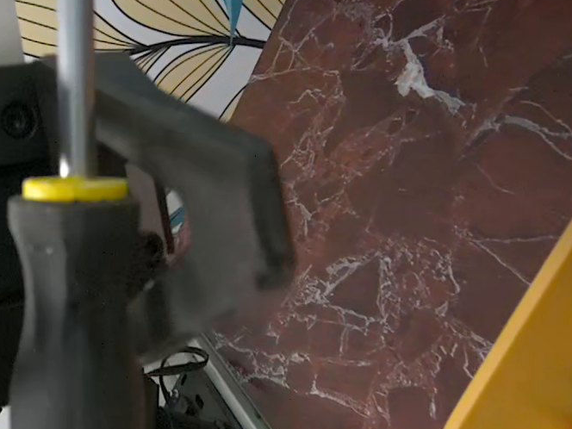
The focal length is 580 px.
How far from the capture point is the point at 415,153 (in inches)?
17.09

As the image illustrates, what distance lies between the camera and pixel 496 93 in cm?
40.3

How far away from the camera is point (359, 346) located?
0.410 meters

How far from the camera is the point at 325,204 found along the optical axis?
0.483 meters

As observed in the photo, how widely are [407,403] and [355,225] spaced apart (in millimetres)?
125

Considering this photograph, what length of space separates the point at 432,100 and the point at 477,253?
0.368ft

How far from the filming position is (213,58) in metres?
0.682

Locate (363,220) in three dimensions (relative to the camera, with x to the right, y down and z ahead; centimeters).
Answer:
(4.7, 0.4, 44.8)

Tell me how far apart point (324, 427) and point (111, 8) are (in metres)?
0.443

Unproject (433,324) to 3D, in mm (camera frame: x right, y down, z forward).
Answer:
(76, 59, 377)

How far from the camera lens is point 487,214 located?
37.9cm

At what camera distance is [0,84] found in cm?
11.2

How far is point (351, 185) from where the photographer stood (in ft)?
1.532

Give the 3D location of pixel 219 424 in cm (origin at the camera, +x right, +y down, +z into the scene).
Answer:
(-5.3, 15.2, 45.9)

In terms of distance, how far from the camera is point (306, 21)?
23.35 inches
